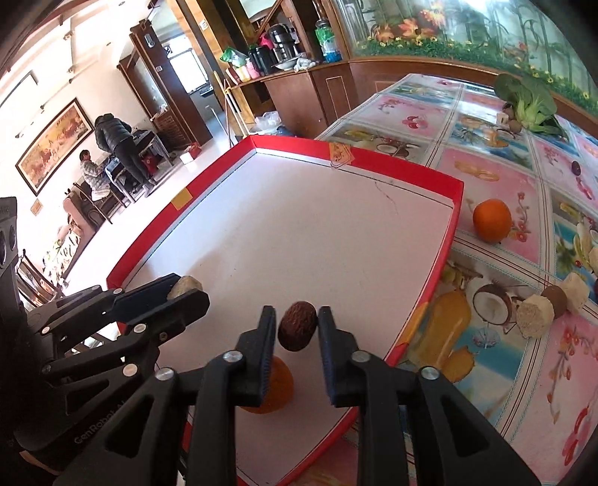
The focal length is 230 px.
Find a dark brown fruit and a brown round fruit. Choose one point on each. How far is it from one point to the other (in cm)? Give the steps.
Dark brown fruit: at (298, 326), depth ≈ 11.0 cm
Brown round fruit: at (279, 395), depth ≈ 9.9 cm
Difference across the image ≈ 3.6 cm
Depth difference = 11.0 - 9.9 = 1.1 cm
Distance = √(difference across the image² + depth difference²) = √(3.6² + 1.1²) = 3.8 cm
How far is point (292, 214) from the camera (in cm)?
19.9
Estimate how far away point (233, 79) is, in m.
1.42
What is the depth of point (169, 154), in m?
3.28
